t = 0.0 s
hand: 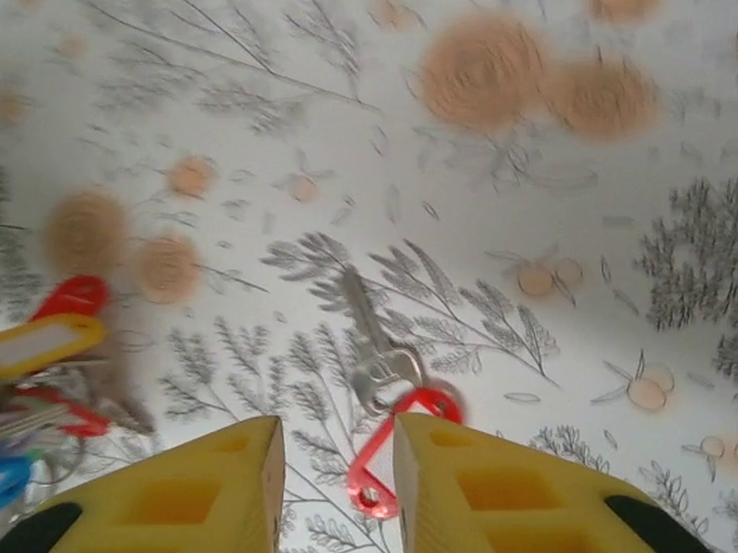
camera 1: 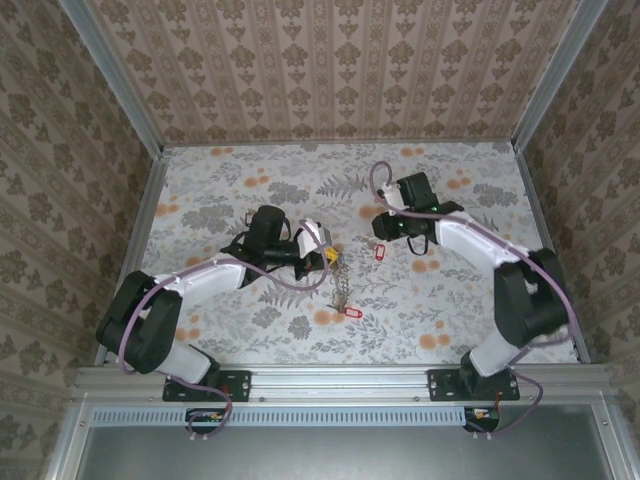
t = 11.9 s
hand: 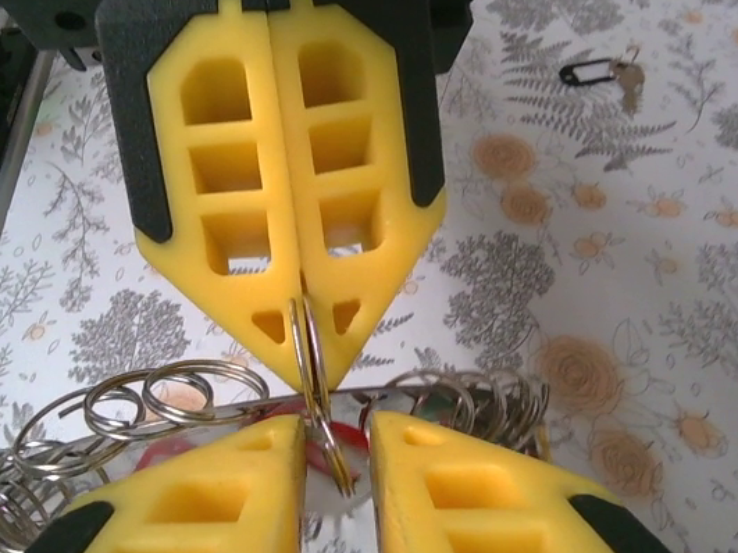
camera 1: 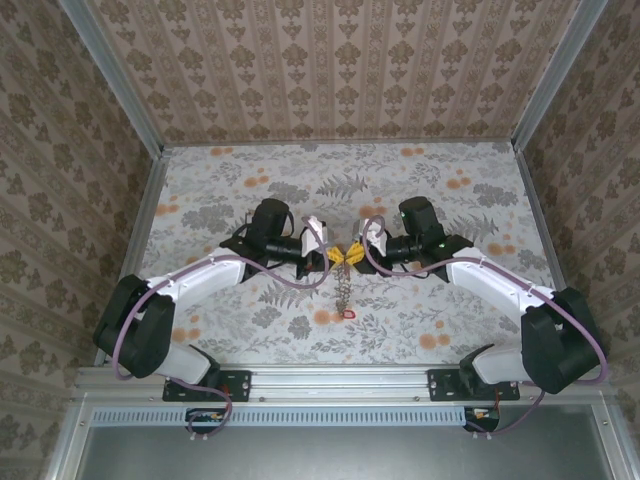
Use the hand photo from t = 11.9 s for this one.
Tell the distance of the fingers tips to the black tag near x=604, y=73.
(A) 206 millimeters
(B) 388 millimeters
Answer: (B)
